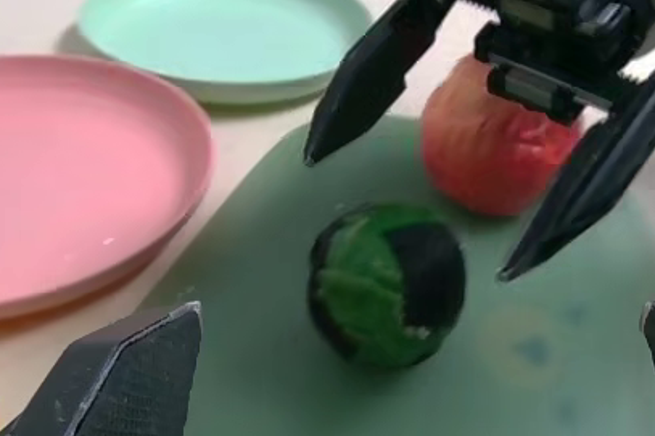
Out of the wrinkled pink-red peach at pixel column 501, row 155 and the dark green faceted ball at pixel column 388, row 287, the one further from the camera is the wrinkled pink-red peach.
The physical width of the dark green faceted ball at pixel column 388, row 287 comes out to 5.6 cm.
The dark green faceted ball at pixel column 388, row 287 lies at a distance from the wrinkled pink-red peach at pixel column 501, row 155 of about 10.6 cm.
